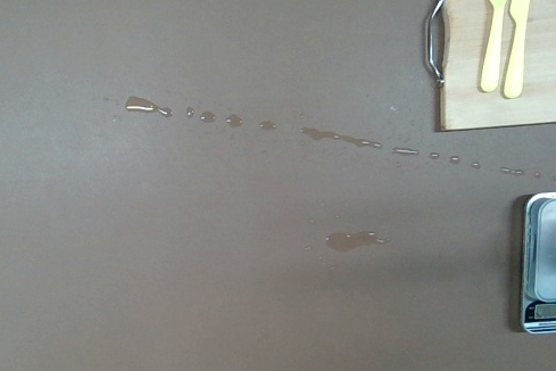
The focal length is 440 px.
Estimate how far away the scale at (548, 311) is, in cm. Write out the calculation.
True span ~ 20.2 cm
Edge pixels: (549, 192), (549, 331)
Span in pixels = 331 - 192 = 139 px
Distance from the camera = focal length * true span / span in pixels = 440 * 20.2 / 139 = 63.9 cm
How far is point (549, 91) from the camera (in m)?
0.580
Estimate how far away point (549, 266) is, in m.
0.600
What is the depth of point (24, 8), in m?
0.584
